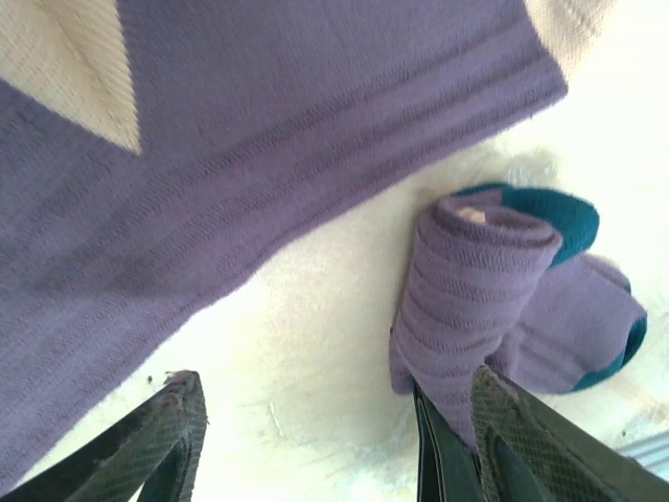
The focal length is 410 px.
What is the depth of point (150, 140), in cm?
10.5
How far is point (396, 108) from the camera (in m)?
0.120
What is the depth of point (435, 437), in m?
0.157
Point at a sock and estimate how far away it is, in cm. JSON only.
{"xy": [475, 274], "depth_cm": 13.3}
